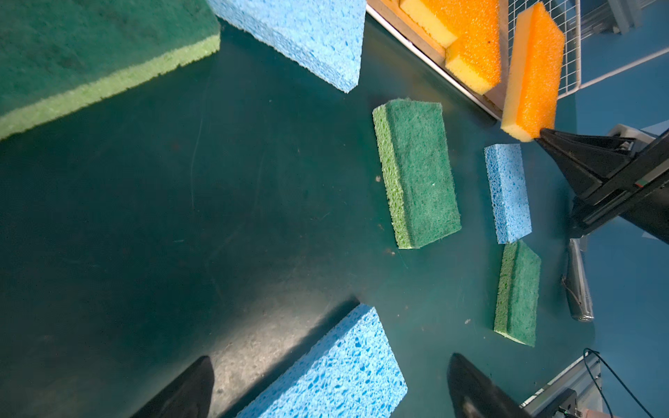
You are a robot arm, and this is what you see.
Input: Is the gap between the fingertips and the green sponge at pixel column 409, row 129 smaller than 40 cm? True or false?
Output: true
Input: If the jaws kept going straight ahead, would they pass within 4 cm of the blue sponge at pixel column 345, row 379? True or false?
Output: false
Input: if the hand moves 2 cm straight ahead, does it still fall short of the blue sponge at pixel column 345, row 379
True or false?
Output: true
